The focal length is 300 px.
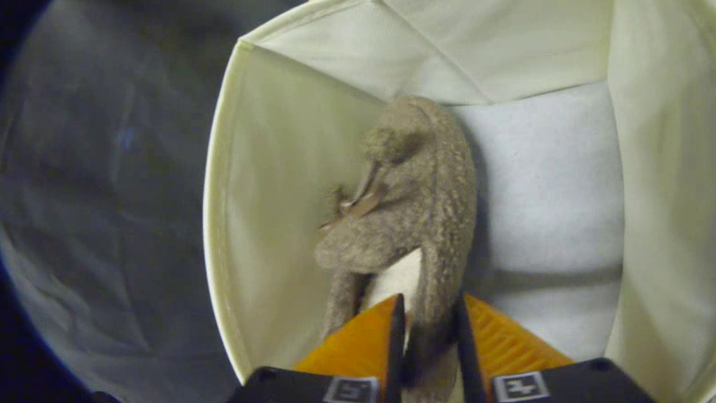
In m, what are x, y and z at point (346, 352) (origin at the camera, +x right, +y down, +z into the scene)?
(-0.007, 0.061, 0.094)

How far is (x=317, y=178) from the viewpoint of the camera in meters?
0.200

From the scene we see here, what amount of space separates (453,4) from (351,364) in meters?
0.166

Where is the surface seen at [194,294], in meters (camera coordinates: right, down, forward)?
(-0.316, 0.194, 0.465)

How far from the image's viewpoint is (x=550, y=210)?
170mm

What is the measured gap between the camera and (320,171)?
20.1 centimetres

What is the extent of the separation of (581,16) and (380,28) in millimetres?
102

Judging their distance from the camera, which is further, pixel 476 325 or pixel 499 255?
pixel 499 255

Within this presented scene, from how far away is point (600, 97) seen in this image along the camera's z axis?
143 mm

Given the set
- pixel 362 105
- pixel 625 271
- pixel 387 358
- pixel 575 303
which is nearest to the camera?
pixel 387 358

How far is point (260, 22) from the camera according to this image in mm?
546

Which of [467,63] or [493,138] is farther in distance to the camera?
[493,138]

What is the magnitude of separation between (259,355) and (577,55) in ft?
0.950

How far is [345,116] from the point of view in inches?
8.28

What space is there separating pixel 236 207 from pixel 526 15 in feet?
0.627

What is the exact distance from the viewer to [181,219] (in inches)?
18.26

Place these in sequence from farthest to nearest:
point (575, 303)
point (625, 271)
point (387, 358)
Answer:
point (575, 303) > point (625, 271) > point (387, 358)

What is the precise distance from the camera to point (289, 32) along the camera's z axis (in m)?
0.135

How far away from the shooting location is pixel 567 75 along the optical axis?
5.54 inches

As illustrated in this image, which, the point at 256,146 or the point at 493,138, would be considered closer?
the point at 256,146

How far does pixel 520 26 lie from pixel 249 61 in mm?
156

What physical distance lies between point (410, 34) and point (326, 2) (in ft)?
0.157

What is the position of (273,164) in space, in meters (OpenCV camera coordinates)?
(-0.053, -0.025, 0.178)
